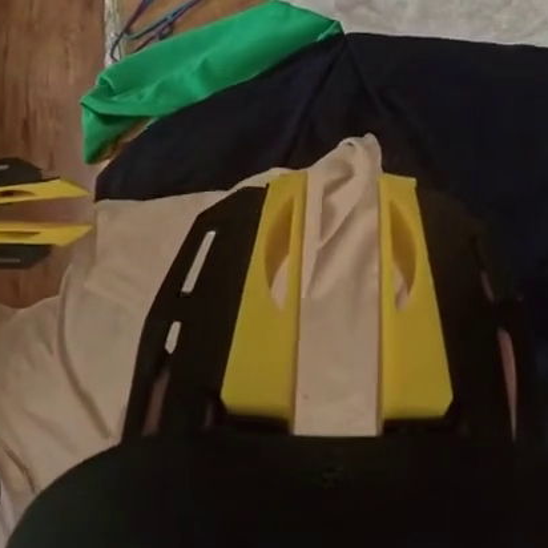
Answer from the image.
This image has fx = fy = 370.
Query: Give me the range from the camera to the spot at pixel (435, 129). I need it in m. Answer in a sentence.
Result: In this image, the depth of the spot at pixel (435, 129) is roughly 0.249 m.
Query: Give me the range from the camera to the spot at pixel (137, 67). I need it in m. Answer in a sentence.
Result: In this image, the depth of the spot at pixel (137, 67) is roughly 0.350 m.
Query: Give me the range from the camera to the spot at pixel (375, 119). I need it in m. Answer in a sentence.
Result: In this image, the depth of the spot at pixel (375, 119) is roughly 0.263 m.
Query: Give me the range from the camera to the spot at pixel (261, 412). I need it in m. Answer in a sentence.
Result: In this image, the depth of the spot at pixel (261, 412) is roughly 0.068 m.
Query: Give me the range from the camera to the spot at pixel (414, 321). I need it in m. Answer in a sentence.
Result: In this image, the depth of the spot at pixel (414, 321) is roughly 0.074 m.
Query: Give me the range from the camera to the spot at pixel (470, 95). I need it in m. Answer in a sentence.
Result: In this image, the depth of the spot at pixel (470, 95) is roughly 0.243 m.
